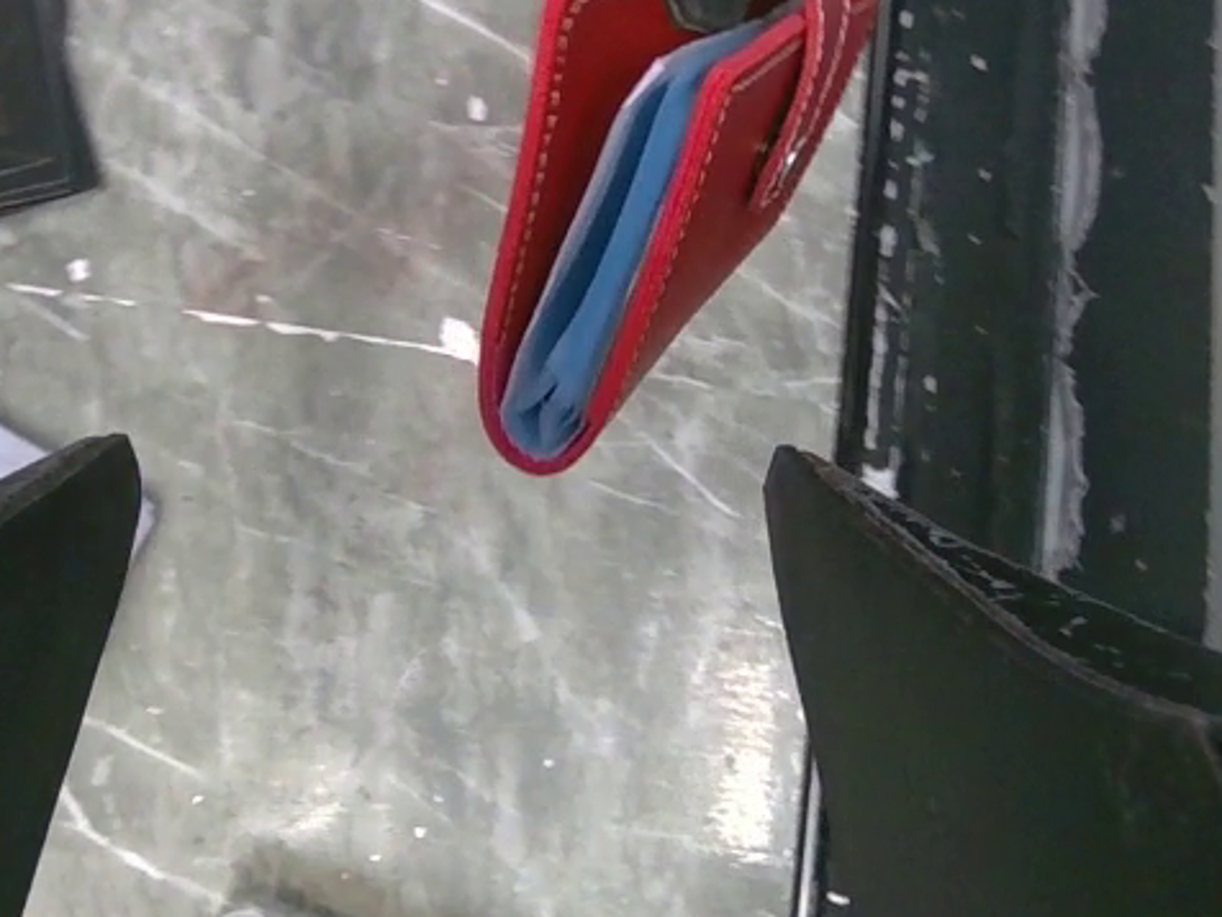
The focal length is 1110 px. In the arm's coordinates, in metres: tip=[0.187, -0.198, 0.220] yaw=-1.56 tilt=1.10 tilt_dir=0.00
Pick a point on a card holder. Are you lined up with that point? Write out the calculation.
Card holder: pixel (643, 217)
Where the gripper would land if lowered vertically: (454, 531)
Offset right in the picture ~ 0.026 m
Offset up in the picture ~ 0.035 m
Picture right, in the arm's axes = (cos(yaw), sin(yaw)) = (cos(-1.56), sin(-1.56)) = (0.011, -1.000)
Picture up, in the arm's axes = (-sin(yaw), cos(yaw)) = (1.000, 0.011)
Move = offset right * picture right + offset up * picture up = 0.026 * (0.011, -1.000) + 0.035 * (1.000, 0.011) = (0.035, -0.026) m
Goal = tip + move = (0.187, -0.198) + (0.035, -0.026) = (0.222, -0.224) m
Distance to move = sqrt(0.035**2 + (-0.026)**2) = 0.044 m
Lined up (within 0.02 m)? 0.044 >= 0.02, so no
